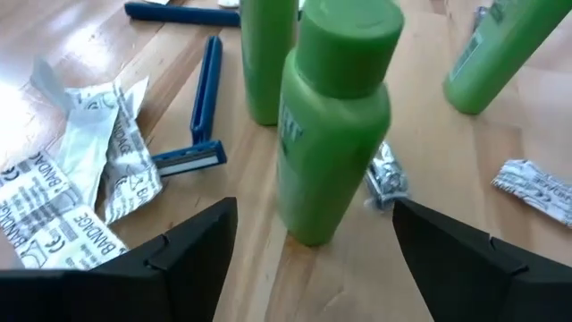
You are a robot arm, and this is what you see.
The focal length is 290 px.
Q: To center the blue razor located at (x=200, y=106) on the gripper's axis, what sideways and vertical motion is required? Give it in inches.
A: left by 2.4 inches, up by 1.2 inches
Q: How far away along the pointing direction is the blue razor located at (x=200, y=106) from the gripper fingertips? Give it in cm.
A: 7.0 centimeters
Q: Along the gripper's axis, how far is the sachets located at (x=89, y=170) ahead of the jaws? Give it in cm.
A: 2.8 centimeters
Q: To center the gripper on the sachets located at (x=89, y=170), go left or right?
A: left
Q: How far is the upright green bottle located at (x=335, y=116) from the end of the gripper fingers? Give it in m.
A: 0.049 meters
